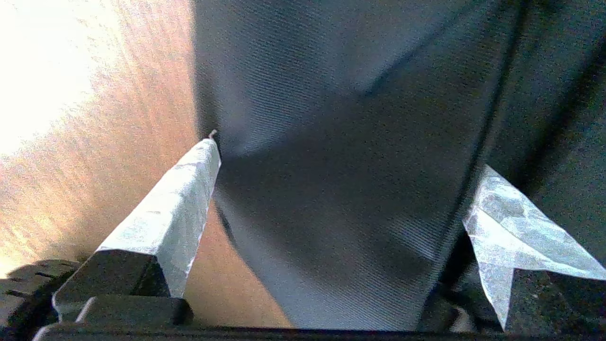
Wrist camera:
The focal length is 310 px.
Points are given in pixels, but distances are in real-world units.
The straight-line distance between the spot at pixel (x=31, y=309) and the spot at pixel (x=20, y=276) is 44 millimeters.
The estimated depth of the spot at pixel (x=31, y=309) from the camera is 275 millimeters.
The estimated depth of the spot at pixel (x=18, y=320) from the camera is 269 millimeters.
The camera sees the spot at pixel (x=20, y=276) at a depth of 296 millimeters.
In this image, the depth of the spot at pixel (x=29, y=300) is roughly 277 millimeters.
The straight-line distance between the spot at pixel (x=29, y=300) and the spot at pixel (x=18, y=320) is 16 millimeters.
